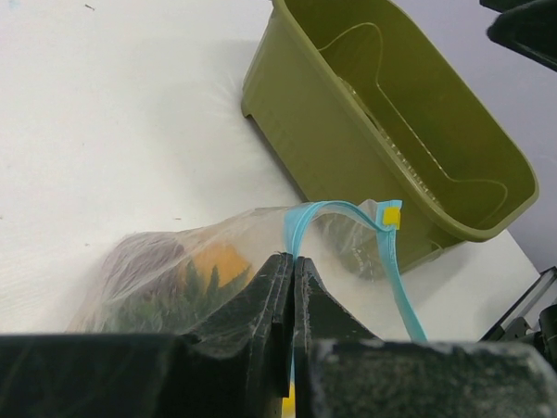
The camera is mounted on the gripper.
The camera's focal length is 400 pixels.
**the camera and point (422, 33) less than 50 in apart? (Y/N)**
Y

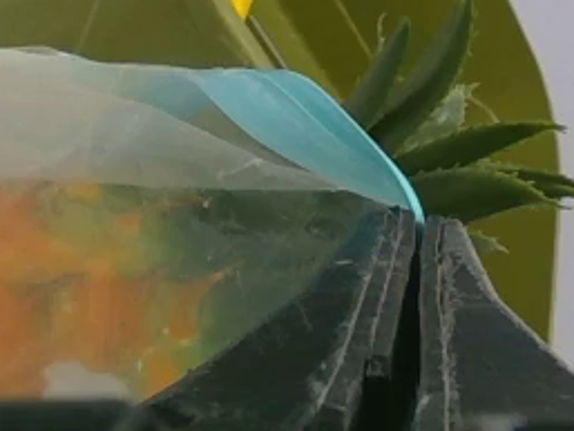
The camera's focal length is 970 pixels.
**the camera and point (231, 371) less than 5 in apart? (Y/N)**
Y

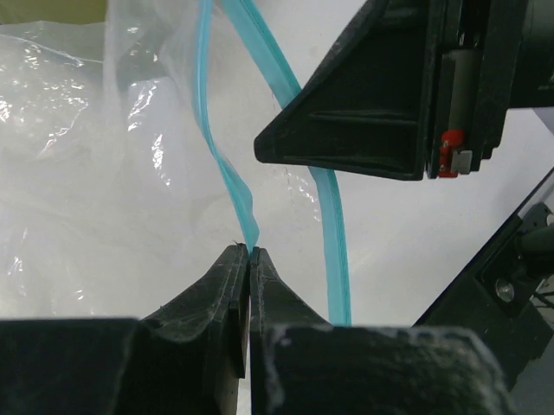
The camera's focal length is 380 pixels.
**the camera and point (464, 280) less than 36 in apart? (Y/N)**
Y

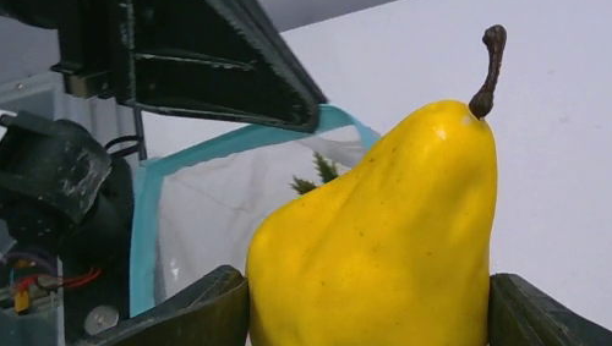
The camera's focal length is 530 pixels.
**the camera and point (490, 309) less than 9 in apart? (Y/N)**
Y

